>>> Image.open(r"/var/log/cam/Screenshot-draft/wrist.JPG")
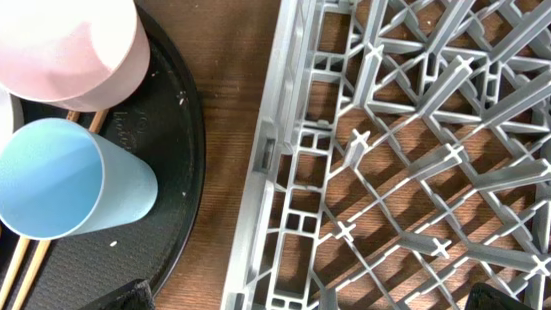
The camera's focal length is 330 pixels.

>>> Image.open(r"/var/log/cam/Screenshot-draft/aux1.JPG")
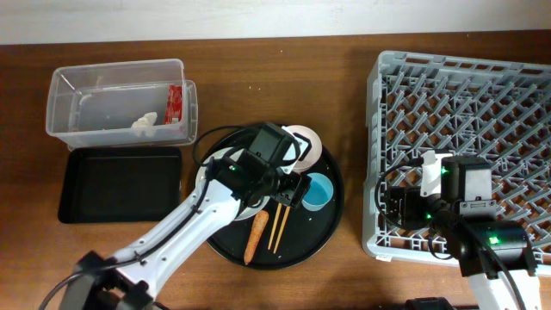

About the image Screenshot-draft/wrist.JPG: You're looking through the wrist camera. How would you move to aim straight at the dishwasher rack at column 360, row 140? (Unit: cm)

right 3.1 cm and up 1.5 cm

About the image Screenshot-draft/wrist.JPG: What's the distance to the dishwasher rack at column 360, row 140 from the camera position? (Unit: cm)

18.5 cm

